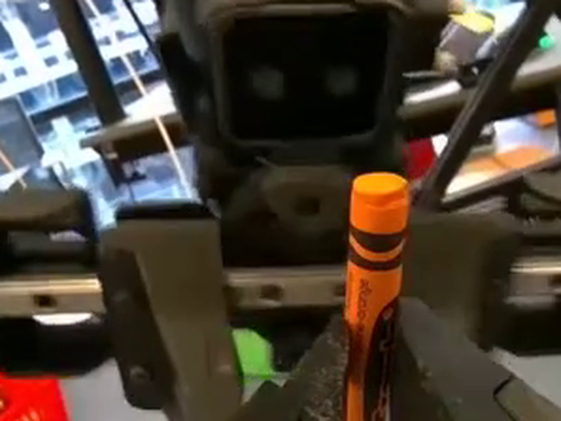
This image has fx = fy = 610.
The camera is separated from the point at (159, 308) by fourteen centimetres.
In this image, the depth of the orange crayon at (374, 267) is roughly nine centimetres.
Comparing how far the point at (520, 114) and the point at (91, 246) are from the camera, the nearer is the point at (91, 246).
From the look of it, the point at (469, 301) is fourteen centimetres from the camera.
The point at (216, 272) has a depth from the camera of fourteen centimetres.
